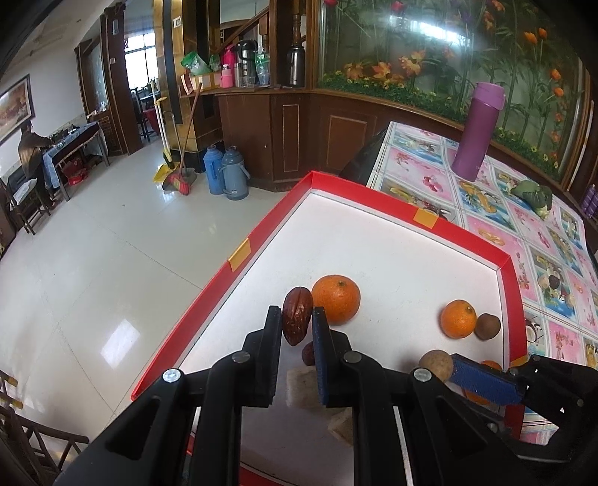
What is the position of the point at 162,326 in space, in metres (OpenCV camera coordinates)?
(-0.649, 0.353, 0.940)

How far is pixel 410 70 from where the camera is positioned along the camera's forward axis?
834mm

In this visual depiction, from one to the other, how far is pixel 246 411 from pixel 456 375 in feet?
0.422

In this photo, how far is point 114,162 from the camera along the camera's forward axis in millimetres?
2345

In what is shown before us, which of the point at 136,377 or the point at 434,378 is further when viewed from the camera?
the point at 136,377

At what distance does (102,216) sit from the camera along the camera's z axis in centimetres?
150.7

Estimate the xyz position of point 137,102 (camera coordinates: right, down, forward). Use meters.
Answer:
(-2.419, -2.282, 2.313)

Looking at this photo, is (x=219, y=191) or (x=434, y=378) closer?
(x=434, y=378)

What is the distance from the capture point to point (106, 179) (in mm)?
2015

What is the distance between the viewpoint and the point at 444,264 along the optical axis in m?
0.203

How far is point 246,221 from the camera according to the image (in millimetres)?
1437

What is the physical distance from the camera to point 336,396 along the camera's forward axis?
6.6 cm

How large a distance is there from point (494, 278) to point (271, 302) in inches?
9.90

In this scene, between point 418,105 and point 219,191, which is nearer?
point 418,105

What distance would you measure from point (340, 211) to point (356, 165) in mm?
168

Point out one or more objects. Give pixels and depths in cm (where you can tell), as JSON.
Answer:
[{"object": "orange", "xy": [336, 299], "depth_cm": 13.8}, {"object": "table", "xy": [542, 239]}, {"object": "dark red date", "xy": [296, 320], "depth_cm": 11.8}]

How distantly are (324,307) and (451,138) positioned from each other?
4.405 feet

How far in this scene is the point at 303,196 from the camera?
0.244m
